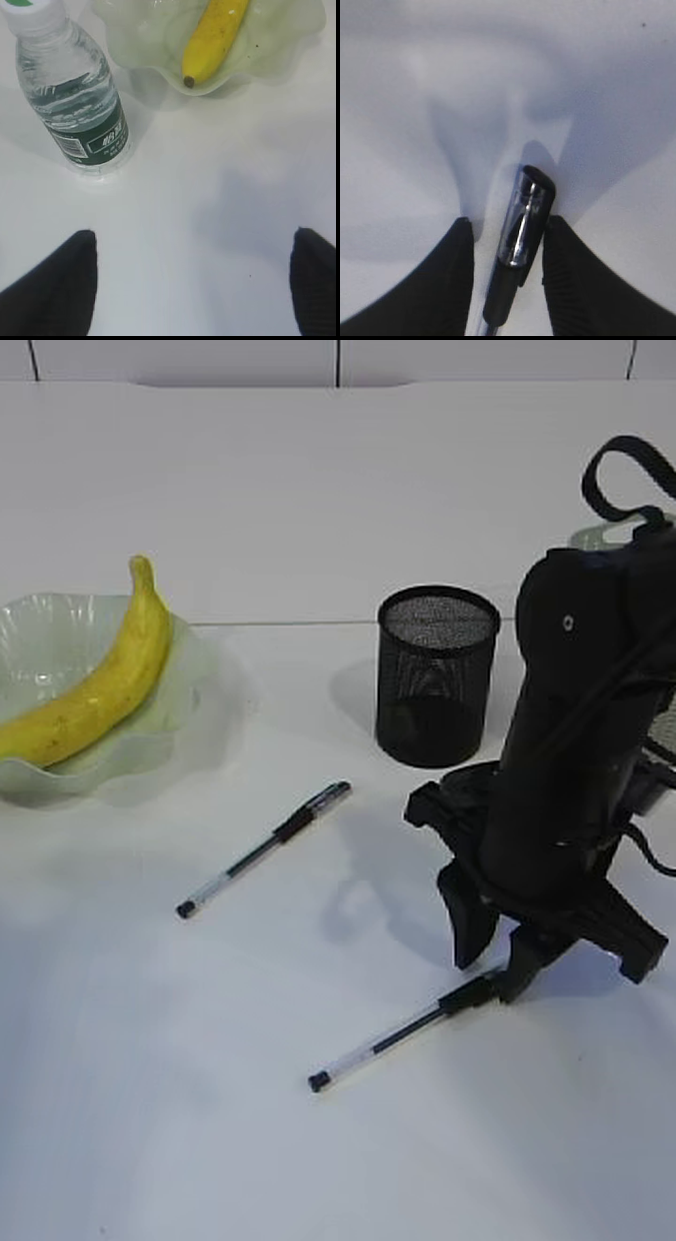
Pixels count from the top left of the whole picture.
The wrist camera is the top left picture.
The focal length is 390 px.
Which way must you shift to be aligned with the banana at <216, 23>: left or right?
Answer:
right
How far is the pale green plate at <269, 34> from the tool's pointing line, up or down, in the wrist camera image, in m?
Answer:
up by 0.042 meters
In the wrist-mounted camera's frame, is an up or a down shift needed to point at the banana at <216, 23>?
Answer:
up
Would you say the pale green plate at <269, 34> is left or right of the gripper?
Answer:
right
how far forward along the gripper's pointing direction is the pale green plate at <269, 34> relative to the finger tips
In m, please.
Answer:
approx. 0.332 meters
